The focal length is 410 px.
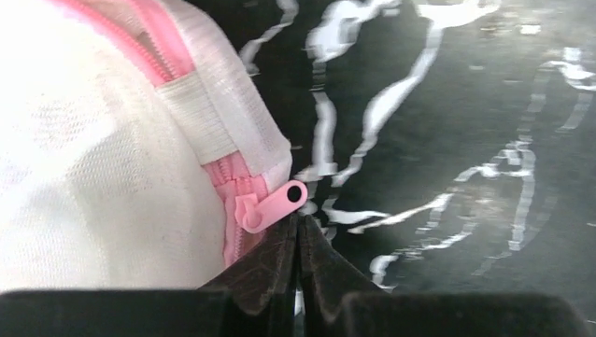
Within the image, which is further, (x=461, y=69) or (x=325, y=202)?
(x=325, y=202)

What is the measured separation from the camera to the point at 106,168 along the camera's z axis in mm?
135

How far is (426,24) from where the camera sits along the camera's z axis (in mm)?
123

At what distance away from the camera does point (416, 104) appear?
0.431 feet

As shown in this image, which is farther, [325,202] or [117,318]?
[325,202]

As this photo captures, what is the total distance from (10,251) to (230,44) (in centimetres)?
11.0

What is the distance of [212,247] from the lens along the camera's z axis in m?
0.146

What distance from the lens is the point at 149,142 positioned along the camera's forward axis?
0.133 metres

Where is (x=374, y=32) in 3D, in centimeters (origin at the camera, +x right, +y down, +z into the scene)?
(2.4, -4.2, 12.6)

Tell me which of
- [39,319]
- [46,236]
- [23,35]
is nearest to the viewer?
[39,319]

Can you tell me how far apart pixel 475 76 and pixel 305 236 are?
2.87 inches

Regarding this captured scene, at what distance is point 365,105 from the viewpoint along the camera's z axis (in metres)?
0.134

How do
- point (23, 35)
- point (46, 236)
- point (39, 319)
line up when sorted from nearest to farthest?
point (39, 319), point (23, 35), point (46, 236)

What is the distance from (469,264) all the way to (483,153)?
0.043 metres

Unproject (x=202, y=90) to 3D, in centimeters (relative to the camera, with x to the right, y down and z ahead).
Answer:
(-2.9, -2.4, 12.3)

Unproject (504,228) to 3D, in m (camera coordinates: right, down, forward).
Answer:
(0.073, 0.021, 0.140)

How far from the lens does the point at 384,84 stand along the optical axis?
0.429 feet

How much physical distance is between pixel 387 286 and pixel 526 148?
0.231 ft

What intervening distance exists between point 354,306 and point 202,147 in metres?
0.108

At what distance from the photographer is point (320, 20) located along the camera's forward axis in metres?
0.127

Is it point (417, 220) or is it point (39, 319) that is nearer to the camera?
point (39, 319)

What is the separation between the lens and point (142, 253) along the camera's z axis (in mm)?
147

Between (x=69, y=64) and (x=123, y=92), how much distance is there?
1.8 centimetres
